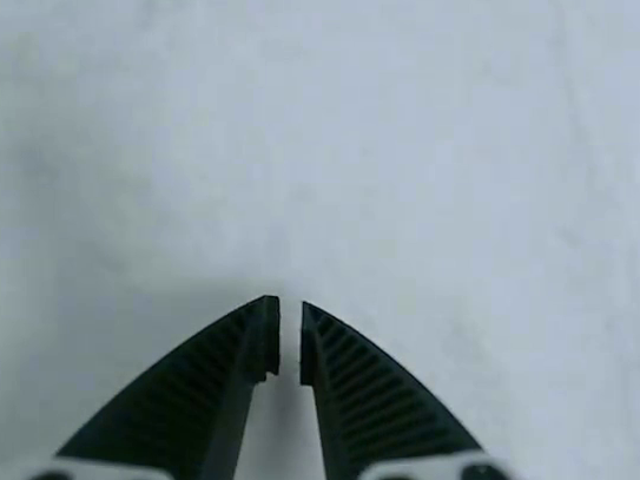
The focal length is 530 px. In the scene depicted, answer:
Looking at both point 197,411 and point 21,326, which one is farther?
point 21,326

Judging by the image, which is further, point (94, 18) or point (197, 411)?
point (94, 18)

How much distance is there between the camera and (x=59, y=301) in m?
0.157

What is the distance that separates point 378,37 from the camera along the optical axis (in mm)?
167

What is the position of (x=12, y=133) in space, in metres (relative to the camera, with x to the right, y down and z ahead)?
(-0.093, -0.032, 0.161)

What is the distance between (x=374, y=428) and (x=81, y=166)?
0.390 feet

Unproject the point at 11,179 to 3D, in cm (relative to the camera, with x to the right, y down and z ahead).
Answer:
(-9.3, -1.8, 15.9)

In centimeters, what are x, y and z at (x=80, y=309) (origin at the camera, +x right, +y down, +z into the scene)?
(-7.1, 2.1, 15.6)

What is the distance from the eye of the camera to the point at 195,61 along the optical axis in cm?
16.3

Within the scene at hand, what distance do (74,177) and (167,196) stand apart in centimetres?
2.9

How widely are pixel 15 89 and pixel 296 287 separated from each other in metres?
0.105

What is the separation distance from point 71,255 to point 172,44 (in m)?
0.071

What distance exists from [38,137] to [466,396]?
0.150 m

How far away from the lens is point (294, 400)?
156 mm

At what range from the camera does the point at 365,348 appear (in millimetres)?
115

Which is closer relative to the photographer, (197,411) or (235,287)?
(197,411)

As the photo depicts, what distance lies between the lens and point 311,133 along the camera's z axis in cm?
16.3

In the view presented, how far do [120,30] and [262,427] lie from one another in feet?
0.418

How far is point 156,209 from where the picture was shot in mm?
159

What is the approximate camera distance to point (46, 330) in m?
0.156

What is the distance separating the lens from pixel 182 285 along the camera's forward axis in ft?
0.515
